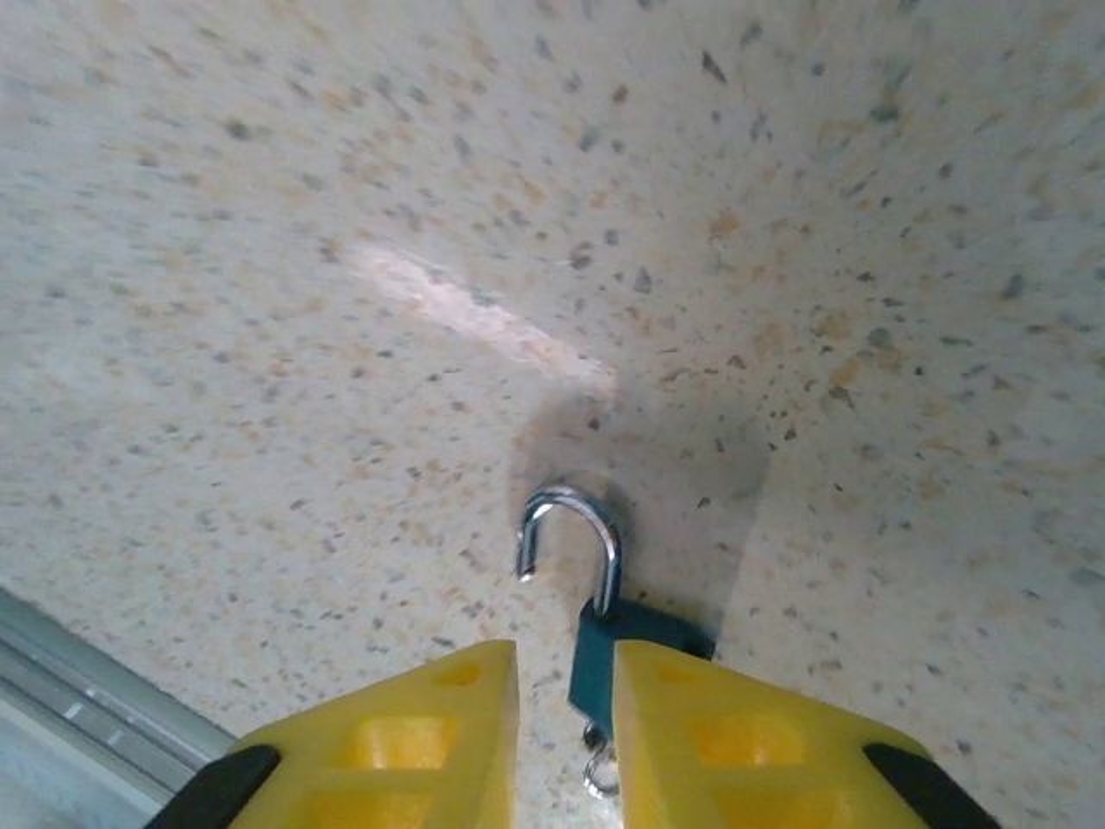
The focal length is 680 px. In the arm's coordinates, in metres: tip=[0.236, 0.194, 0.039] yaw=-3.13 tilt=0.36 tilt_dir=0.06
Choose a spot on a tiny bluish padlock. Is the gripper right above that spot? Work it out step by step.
Tiny bluish padlock: at (608, 617)
Going straight down, the gripper lands at: (623, 548)
Error right in the picture ≈ -0.001 m
Error up in the picture ≈ -0.014 m
Picture right, in the arm's axes = (cos(yaw), sin(yaw)) = (cos(-3.13), sin(-3.13)) = (-1.000, -0.012)
Picture up, in the arm's axes = (-sin(yaw), cos(yaw)) = (0.012, -1.000)
Move = error right * picture right + error up * picture up = -0.001 * (-1.000, -0.012) + (-0.014) * (0.012, -1.000) = (0.001, 0.014) m
New position = tip + move = (0.236, 0.194) + (0.001, 0.014) = (0.237, 0.208) m
Distance to move = sqrt(0.001^2 + 0.014^2) = 0.014 m
Lined up (within 0.02 m)? 0.014 < 0.02, so yes
